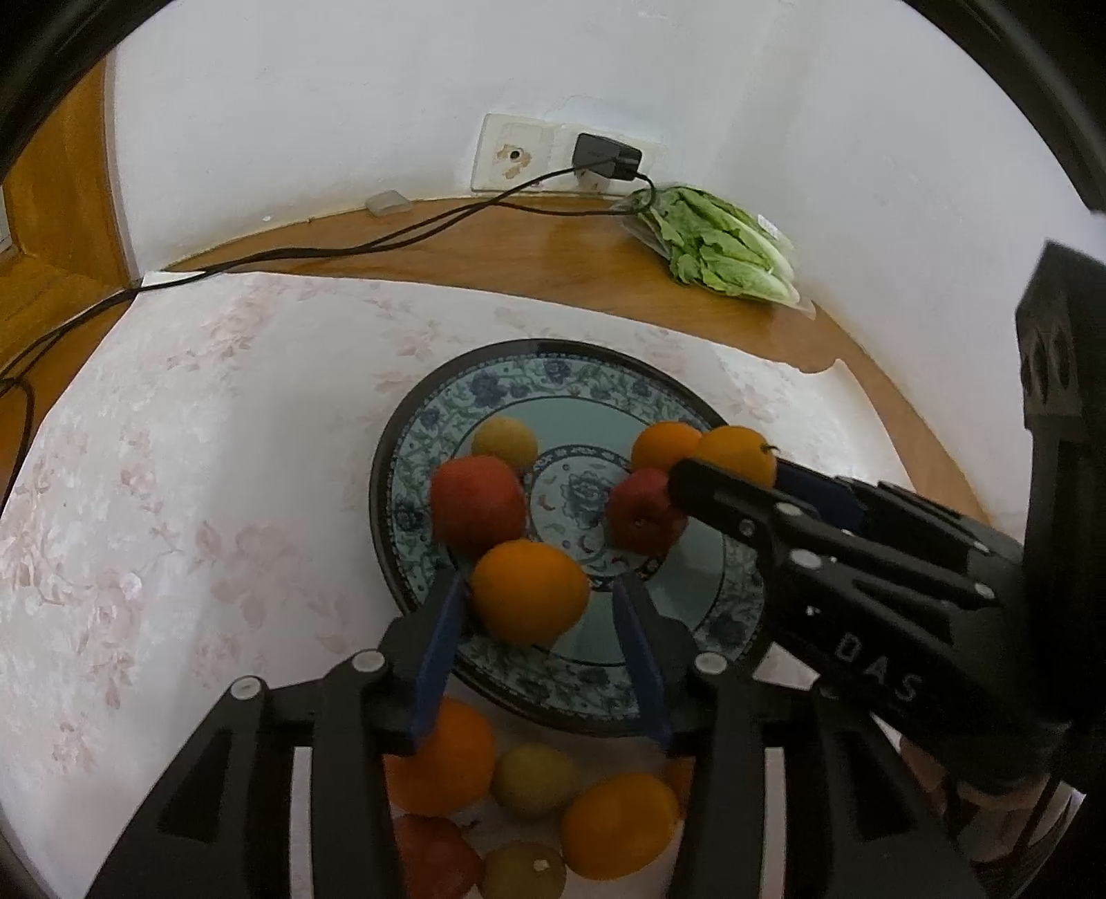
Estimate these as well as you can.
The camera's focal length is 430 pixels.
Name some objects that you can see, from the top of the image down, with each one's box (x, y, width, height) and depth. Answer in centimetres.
white wall socket: [471, 113, 193, 82], 33.9 cm
black power adapter: [572, 133, 70, 48], 34.6 cm
green lettuce: [638, 186, 162, 120], 34.2 cm
blue floral plate: [369, 340, 398, 396], 20.2 cm
yellow-green round fruit: [471, 416, 67, 57], 15.7 cm
red apple: [430, 456, 97, 103], 12.9 cm
red apple: [606, 468, 81, 88], 14.8 cm
yellow-green round fruit: [491, 743, 88, 76], 9.3 cm

